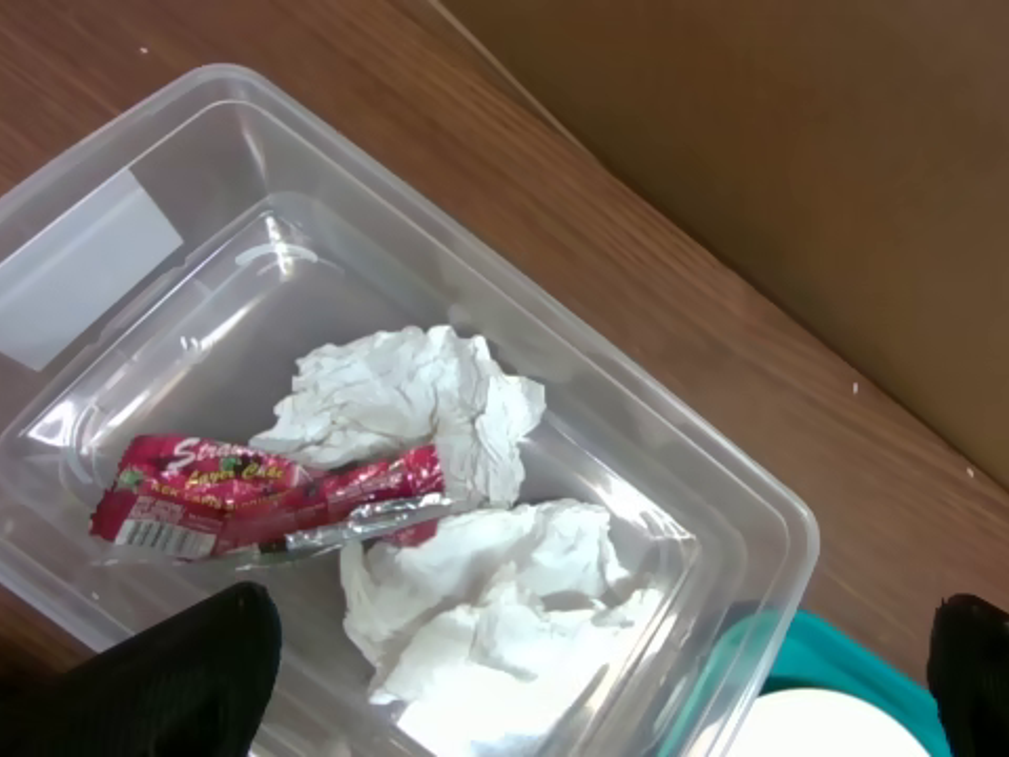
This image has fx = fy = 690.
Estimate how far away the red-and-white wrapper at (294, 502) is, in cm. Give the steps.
True span ~ 13.4 cm
Edges: (105, 495), (449, 509)
Span in the image = sqrt((449 - 105)**2 + (509 - 495)**2) = 344 px
Distance from the camera = focal length * true span / span in the image = 690 * 13.4 / 344 = 26.9 cm
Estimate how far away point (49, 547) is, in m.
0.288
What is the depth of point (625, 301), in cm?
40.7
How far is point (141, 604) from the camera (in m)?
0.297
